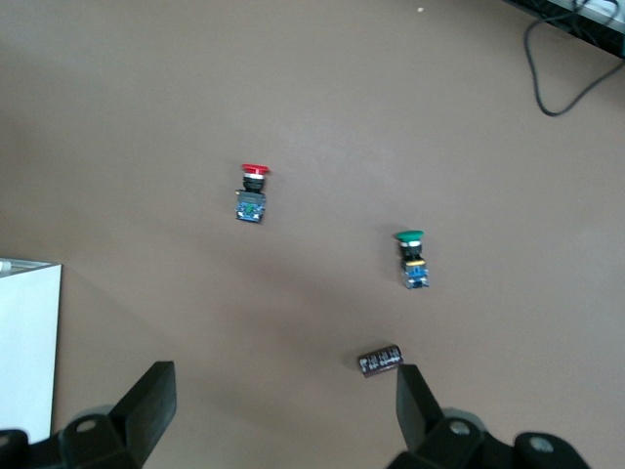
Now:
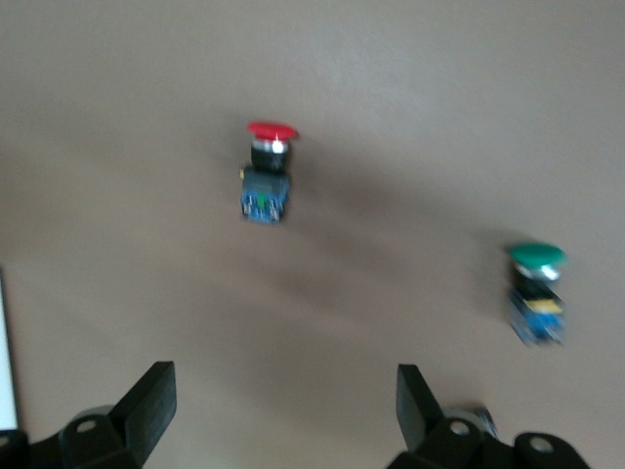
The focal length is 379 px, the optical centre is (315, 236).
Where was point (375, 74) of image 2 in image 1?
[312, 138]
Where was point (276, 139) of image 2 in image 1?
[257, 173]
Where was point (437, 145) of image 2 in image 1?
[349, 176]
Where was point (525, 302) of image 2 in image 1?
[406, 263]
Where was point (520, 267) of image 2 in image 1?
[401, 243]
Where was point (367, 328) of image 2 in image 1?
[316, 293]
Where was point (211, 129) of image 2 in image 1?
[218, 169]
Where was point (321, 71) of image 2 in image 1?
[283, 137]
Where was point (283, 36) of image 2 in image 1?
[261, 118]
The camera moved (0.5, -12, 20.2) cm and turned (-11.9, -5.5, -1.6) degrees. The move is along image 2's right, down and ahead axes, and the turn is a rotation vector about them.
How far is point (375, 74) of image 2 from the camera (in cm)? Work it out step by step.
In image 1: (312, 138)
Lens distortion: small
With the camera's turn undone = (312, 138) rotated by (11.9, 5.5, 1.6) degrees = (354, 48)
Parallax in y = 48 − 74 = -26 px
Pixels from centre = 48 − 236 = -188 px
Depth = (focal length × move down − pixels from centre × move ahead) / parallax = (379 × (-12) − (-188) × 20.2) / (-26) = (-4548 − (-3797.6)) / (-26) = -750.4 / (-26) = 28.9 cm
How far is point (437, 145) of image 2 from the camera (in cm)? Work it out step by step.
In image 1: (349, 176)
Lens distortion: small
With the camera's turn undone = (349, 176) rotated by (11.9, 5.5, 1.6) degrees = (392, 91)
Parallax in y = 91 − 145 = -54 px
Pixels from centre = 91 − 236 = -145 px
Depth = (focal length × move down − pixels from centre × move ahead) / parallax = (379 × (-12) − (-145) × 20.2) / (-54) = (-4548 − (-2929)) / (-54) = -1619 / (-54) = 30.0 cm
